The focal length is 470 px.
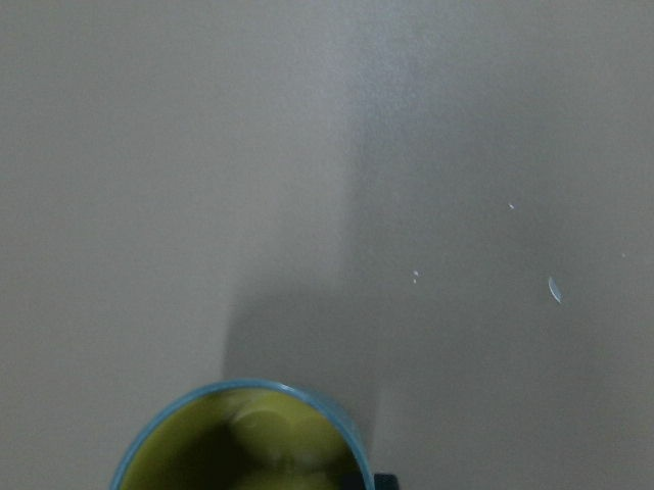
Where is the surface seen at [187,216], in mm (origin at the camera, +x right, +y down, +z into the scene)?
(-81, -15, 272)

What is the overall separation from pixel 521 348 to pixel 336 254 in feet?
0.35

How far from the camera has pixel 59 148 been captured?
0.943ft

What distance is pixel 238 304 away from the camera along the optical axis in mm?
259

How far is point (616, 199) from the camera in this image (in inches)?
10.12

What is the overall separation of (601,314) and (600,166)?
0.08m

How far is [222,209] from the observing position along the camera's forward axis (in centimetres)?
27.1

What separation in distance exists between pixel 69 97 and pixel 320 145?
0.16 meters

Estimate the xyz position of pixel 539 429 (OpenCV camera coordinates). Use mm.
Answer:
(105, 93, 236)

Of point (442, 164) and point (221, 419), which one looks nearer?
point (221, 419)

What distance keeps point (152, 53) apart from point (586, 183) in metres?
0.27

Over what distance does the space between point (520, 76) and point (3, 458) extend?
357mm

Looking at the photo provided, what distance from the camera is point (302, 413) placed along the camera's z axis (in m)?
0.24

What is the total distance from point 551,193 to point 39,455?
310mm

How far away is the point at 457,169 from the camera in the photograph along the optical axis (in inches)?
10.51

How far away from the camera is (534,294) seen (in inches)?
9.82

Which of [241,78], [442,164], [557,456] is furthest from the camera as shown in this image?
[241,78]

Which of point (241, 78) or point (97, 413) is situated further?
point (241, 78)

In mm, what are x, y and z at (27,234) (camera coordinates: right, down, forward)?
(-177, -5, 277)

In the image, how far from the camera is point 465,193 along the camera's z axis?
0.865 ft

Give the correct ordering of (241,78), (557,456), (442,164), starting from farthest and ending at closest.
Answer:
(241,78), (442,164), (557,456)

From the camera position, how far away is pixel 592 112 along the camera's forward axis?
0.880 ft

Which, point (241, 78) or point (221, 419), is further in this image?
point (241, 78)
